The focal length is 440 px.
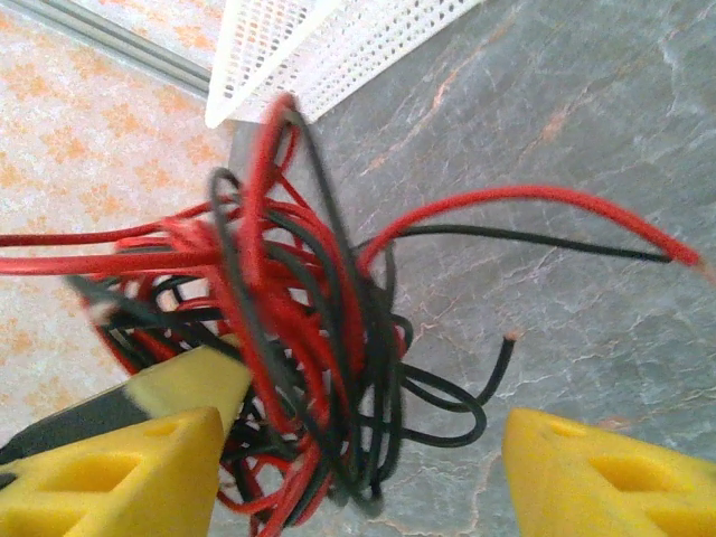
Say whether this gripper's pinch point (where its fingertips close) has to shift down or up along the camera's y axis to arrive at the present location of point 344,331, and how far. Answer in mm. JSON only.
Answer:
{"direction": "up", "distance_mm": 19}

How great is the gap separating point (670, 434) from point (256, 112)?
1.370 feet

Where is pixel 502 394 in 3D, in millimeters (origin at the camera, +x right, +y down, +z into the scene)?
(79, 73, 246)

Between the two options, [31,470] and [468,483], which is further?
[468,483]

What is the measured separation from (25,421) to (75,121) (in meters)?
0.425

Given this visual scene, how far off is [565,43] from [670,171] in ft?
0.368

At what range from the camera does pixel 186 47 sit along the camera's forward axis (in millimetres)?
712

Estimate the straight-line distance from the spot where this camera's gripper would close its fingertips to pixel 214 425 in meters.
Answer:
0.031

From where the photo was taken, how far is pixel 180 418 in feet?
0.275

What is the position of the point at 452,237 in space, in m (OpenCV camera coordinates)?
(0.062, -0.019, 0.302)

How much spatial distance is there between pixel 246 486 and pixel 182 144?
0.714 metres

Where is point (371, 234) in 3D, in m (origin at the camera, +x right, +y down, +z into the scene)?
(0.008, -0.026, 0.372)

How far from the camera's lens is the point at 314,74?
38.2 cm

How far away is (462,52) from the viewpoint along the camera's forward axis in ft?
1.099

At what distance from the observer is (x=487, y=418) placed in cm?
24.3

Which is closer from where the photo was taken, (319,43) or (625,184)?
(625,184)

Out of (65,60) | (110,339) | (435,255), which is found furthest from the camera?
(65,60)

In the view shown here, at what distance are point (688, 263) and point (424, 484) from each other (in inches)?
7.59

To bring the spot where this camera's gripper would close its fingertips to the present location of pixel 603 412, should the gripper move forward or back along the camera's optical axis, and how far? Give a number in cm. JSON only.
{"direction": "forward", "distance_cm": 11.1}

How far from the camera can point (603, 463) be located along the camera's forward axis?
7.0 centimetres

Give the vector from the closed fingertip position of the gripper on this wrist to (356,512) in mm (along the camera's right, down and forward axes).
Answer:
(-5, 143, 219)

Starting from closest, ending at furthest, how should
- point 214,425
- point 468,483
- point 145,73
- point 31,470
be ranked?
point 31,470
point 214,425
point 468,483
point 145,73

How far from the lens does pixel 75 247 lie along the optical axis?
0.623m

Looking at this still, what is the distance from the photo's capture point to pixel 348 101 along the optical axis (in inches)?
17.77

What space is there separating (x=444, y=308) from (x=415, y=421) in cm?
7.8

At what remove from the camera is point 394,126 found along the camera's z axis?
15.02 inches

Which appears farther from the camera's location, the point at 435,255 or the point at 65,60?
the point at 65,60
